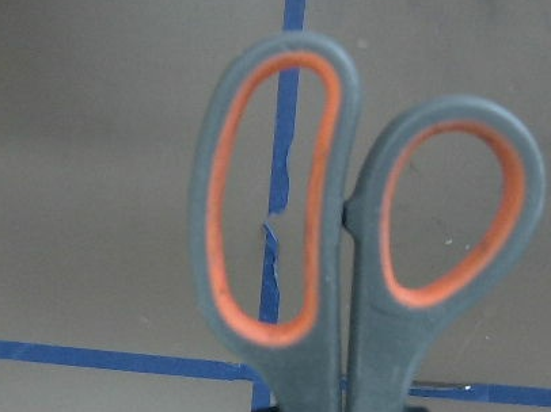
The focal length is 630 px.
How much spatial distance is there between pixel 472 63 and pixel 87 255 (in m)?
0.219

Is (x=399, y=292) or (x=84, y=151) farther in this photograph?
(x=84, y=151)

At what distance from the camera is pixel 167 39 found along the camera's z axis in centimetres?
31.9

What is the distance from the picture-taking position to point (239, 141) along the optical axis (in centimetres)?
32.1

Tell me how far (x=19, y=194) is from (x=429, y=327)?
25.1 cm

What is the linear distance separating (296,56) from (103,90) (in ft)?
0.325

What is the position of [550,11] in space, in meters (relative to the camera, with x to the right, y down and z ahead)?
(0.137, -0.097, 0.312)

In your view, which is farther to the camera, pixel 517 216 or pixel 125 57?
pixel 125 57

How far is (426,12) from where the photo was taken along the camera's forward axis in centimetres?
31.4

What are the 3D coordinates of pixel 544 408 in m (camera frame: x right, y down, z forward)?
(0.141, 0.106, 0.324)

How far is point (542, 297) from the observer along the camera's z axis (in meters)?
0.320

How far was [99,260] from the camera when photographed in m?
0.327

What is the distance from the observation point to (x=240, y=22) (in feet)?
1.042

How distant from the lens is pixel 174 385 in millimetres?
329

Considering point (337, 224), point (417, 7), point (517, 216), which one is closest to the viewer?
point (337, 224)

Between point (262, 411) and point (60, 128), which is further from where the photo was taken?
point (60, 128)

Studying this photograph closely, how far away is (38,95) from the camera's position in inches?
12.72

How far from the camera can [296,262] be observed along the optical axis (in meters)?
0.324

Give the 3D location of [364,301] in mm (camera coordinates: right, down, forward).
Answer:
(20, 21, 139)

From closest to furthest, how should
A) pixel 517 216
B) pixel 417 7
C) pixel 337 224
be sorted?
1. pixel 337 224
2. pixel 517 216
3. pixel 417 7

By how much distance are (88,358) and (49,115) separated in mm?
127
